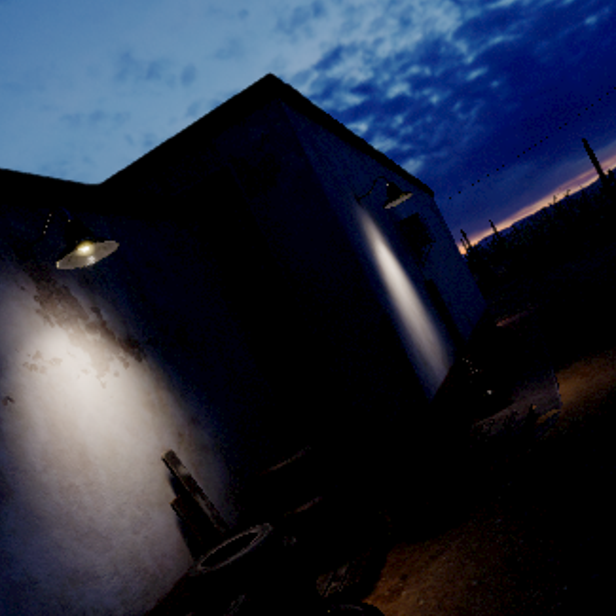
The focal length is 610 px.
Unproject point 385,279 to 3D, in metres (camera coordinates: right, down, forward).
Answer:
(1.04, -0.38, 7.91)

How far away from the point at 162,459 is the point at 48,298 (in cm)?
154

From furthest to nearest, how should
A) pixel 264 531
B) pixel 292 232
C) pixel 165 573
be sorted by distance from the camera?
1. pixel 292 232
2. pixel 165 573
3. pixel 264 531

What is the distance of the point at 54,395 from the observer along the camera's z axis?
446cm

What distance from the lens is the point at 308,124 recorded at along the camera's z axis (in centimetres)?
805

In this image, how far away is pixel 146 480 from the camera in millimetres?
4844

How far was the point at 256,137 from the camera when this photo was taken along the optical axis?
735 cm

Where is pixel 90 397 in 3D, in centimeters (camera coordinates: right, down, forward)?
(-162, 67, 475)

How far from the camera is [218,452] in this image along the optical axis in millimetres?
5825

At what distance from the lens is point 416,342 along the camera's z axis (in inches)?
307

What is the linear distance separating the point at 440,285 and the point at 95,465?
890cm

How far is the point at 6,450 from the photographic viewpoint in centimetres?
394

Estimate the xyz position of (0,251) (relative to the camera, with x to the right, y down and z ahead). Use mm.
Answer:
(-2223, -418, 4671)

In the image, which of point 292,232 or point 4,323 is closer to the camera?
point 4,323

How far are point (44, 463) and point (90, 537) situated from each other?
57 cm

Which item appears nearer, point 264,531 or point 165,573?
point 264,531

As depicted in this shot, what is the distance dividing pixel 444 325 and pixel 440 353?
61.1 inches

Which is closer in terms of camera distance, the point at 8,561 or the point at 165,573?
the point at 8,561

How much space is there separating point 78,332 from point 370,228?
184 inches

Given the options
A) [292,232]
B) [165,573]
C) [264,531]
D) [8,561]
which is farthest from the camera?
[292,232]

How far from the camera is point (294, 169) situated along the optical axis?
7.23 metres

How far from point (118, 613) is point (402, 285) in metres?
5.83

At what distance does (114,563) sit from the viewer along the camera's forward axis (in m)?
4.22
